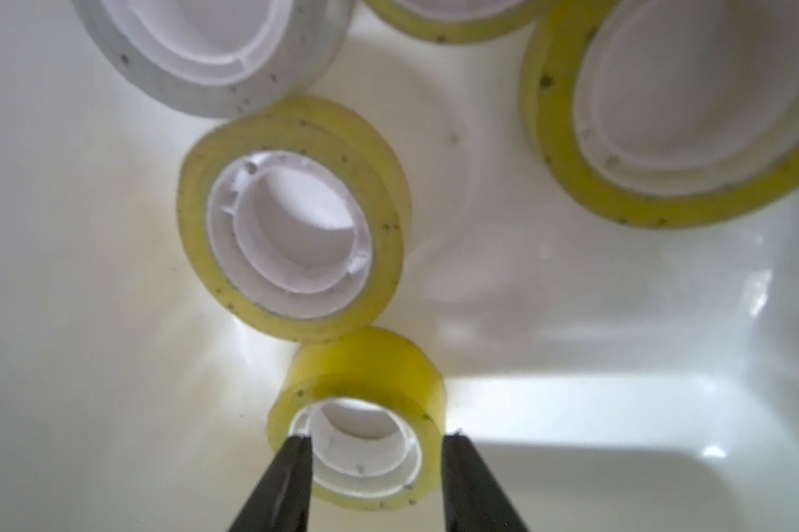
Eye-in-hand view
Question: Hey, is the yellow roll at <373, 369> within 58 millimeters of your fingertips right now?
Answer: Yes.

